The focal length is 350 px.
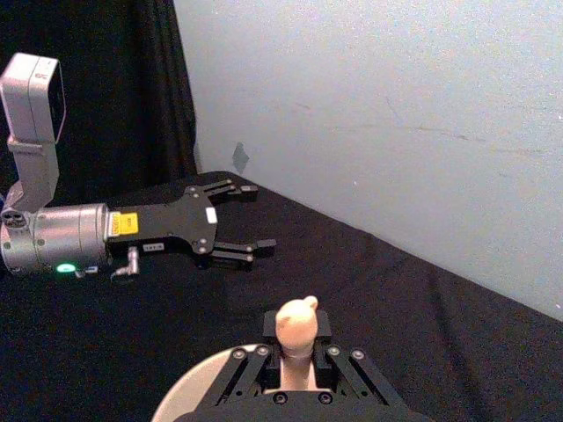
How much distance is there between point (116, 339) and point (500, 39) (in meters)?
0.503

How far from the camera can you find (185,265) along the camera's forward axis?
0.497 metres

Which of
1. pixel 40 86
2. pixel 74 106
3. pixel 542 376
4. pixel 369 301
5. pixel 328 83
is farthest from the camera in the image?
pixel 74 106

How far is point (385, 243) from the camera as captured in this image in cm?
51.9

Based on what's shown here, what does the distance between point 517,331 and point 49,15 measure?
97.6 cm

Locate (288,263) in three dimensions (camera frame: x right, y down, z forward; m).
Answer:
(0.013, 0.074, 0.491)

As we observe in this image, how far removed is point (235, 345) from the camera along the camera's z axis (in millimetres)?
360

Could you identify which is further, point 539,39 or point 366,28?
point 366,28

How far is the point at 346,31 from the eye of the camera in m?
0.477

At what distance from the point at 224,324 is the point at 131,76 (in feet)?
2.336

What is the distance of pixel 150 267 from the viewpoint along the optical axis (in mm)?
493

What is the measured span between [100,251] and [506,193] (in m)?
0.417

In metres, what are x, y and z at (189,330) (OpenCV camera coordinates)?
(-0.099, 0.131, 0.381)

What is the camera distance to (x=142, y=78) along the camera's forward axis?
856mm

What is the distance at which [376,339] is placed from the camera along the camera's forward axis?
358mm

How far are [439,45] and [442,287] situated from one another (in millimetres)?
285

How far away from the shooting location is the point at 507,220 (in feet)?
1.275

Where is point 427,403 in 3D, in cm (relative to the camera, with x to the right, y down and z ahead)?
(12.7, 16.4, 29.2)

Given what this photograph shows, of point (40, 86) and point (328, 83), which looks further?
point (328, 83)

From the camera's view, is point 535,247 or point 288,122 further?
point 288,122

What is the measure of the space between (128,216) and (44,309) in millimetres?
208

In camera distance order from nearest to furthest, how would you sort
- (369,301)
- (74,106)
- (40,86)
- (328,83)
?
(40,86) < (369,301) < (328,83) < (74,106)

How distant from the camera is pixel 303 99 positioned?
0.581m
